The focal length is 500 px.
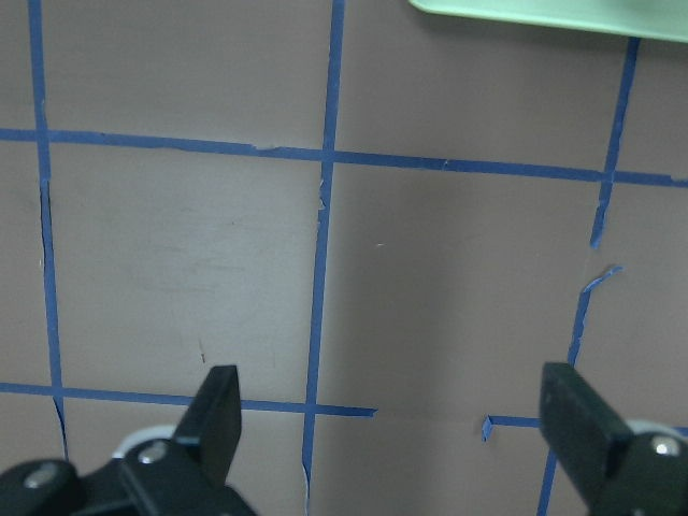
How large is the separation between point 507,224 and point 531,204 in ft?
0.083

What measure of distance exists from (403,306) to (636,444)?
0.348 metres

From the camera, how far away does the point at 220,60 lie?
1.310ft

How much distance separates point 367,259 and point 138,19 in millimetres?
265

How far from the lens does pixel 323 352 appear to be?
1.508 feet

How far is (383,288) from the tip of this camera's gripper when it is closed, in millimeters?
287

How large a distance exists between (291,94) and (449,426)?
0.333 m

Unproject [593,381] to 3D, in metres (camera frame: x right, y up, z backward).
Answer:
(0.225, -0.117, -0.469)

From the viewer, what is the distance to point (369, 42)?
397 millimetres

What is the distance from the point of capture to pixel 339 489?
1.625ft

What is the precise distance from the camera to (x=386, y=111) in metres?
0.409

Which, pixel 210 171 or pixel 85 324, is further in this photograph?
pixel 85 324

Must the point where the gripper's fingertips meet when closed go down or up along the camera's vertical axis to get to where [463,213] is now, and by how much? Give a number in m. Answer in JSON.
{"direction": "up", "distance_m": 0.075}

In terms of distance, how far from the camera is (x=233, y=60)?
39.9 cm

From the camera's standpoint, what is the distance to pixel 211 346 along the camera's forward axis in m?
0.456

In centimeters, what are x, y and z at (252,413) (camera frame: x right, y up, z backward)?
(-9.5, -14.8, -47.4)

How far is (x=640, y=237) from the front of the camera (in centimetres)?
43.6

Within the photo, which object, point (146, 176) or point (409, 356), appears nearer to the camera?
point (146, 176)

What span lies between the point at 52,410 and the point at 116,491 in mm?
459

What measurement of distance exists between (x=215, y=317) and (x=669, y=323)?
0.410 metres

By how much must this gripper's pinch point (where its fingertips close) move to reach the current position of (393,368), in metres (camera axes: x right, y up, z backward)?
(0.026, -0.065, -0.305)

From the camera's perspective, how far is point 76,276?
1.443 ft

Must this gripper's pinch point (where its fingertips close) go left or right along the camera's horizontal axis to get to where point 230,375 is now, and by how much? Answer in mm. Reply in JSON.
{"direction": "left", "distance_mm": 45}

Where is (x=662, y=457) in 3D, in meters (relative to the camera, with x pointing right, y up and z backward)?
(0.059, -0.038, -0.095)

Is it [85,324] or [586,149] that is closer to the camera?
[586,149]
